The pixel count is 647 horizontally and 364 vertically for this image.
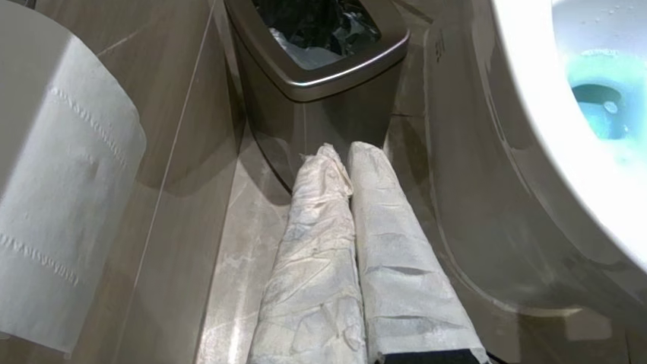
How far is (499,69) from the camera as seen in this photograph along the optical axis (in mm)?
433

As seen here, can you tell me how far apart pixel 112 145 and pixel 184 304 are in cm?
47.1

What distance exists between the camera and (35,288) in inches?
6.06

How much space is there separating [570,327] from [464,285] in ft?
0.53

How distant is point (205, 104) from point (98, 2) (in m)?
0.31

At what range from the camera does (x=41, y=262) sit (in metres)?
0.16

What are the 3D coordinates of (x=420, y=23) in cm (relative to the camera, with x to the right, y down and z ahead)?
(19.4, -31.8, 100.5)

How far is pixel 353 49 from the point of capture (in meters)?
0.66

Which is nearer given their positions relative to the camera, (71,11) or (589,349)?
(71,11)

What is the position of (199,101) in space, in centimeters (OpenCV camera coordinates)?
(-15.6, -10.1, 61.3)

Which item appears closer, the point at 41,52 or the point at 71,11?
the point at 41,52

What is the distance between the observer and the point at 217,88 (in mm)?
686

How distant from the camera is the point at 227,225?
79.1cm

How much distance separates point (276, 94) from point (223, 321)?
1.129 feet

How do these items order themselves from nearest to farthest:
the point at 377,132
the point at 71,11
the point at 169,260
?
the point at 71,11
the point at 169,260
the point at 377,132

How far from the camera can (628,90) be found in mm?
625

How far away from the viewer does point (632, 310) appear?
0.39 meters
